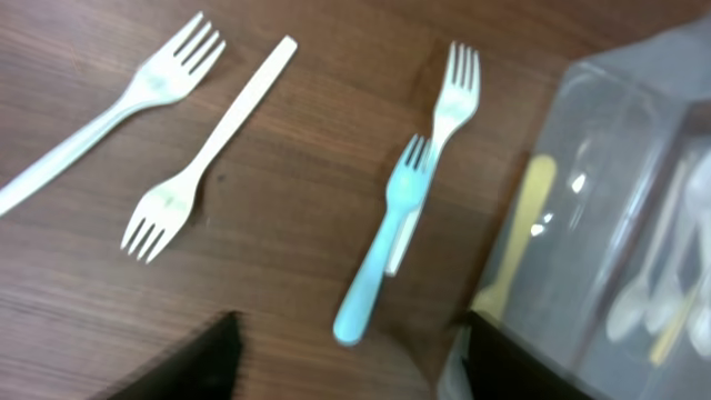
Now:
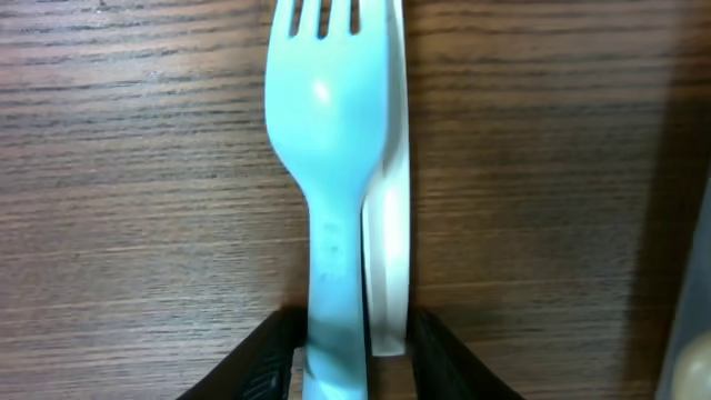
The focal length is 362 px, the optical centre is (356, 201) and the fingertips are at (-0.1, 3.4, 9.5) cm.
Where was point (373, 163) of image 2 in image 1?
[412, 208]
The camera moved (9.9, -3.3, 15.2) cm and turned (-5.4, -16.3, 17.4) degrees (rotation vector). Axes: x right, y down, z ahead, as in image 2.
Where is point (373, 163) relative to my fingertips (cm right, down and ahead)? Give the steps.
Match in image 1: (412, 208)
Lens distortion: small
With the camera's turn undone = (412, 208) rotated by (5.4, 16.3, -17.4) degrees = (518, 138)
Parallax in x = 518 − 373 = 145 px
Pixels from centre = 518 − 356 = 162 px
Depth = (focal length × move right − pixels from centre × move ahead) / parallax = (362 × 9.9 − 162 × 15.2) / 145 = (3583.8 − 2462.4) / 145 = 1121.4 / 145 = 7.7 cm
Right of the camera = (x − centre x) × depth / focal length = (373 − 356) × 7.7 / 362 = 0.4 cm
Down from the camera = (y − centre y) × depth / focal length = (163 − 201) × 7.7 / 362 = -0.8 cm
From the fingertips = (right, down, depth) − fingertips = (0.4, -0.8, 7.7) − (-0.1, 3.4, 9.5) = (0.5, -4.2, -1.8) cm
Between the fingers? no
